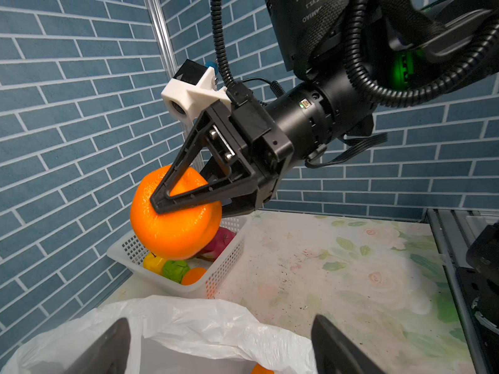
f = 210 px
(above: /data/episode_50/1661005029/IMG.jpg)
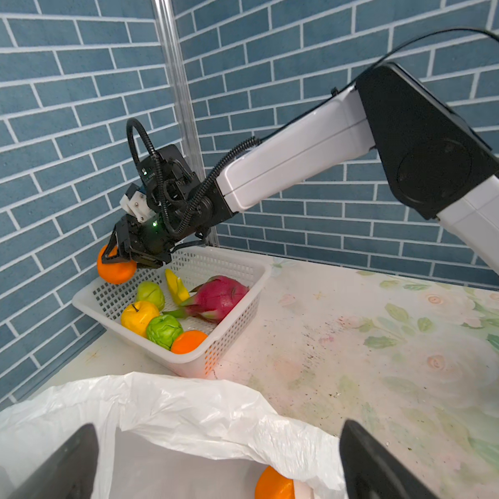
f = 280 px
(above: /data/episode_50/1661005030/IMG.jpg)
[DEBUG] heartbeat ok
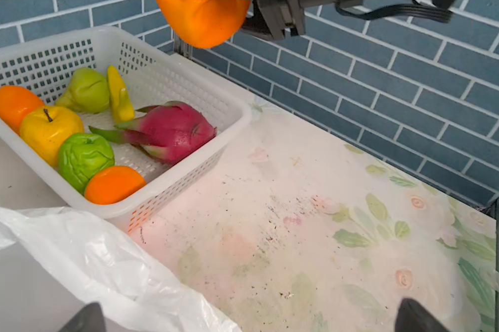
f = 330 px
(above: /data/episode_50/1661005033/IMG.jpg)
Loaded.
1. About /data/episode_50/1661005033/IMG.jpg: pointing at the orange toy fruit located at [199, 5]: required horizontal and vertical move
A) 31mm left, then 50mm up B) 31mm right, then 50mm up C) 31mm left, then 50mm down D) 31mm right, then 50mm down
A) 31mm left, then 50mm up
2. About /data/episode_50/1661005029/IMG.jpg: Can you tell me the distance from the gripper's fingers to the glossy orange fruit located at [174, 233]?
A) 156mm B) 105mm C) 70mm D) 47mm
C) 70mm
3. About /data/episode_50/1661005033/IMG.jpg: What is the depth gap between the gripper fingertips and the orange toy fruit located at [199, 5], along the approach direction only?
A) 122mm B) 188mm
B) 188mm
